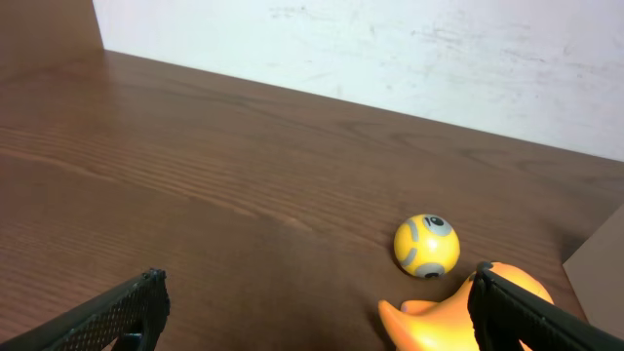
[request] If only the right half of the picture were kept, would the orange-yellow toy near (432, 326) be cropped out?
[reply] no
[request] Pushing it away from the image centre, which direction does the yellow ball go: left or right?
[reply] right
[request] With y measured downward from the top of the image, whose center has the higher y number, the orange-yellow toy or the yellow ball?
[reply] the orange-yellow toy
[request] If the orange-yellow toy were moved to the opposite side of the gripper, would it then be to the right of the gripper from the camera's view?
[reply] no
